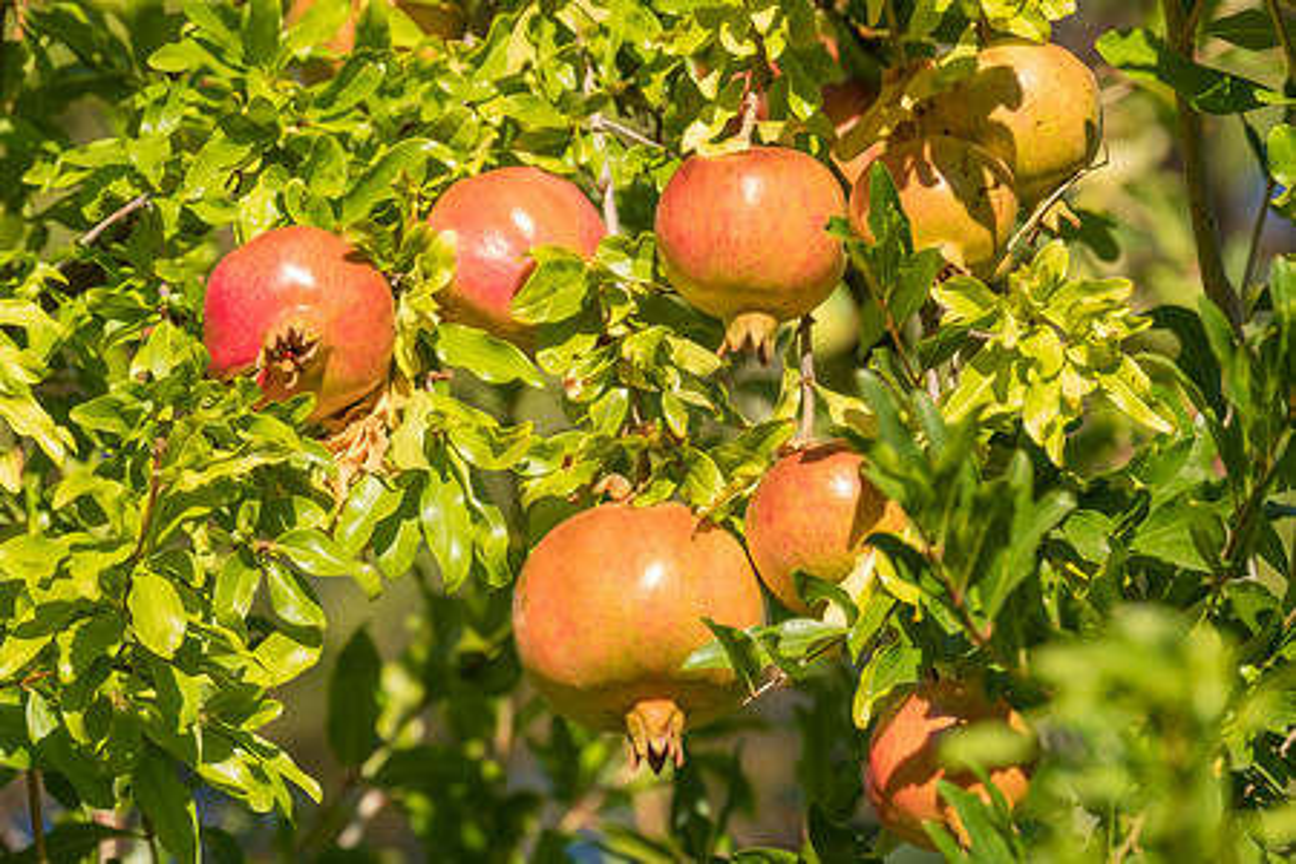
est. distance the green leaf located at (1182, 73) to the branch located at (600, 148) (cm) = 24
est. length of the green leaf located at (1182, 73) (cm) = 7
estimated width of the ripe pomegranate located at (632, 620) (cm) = 9
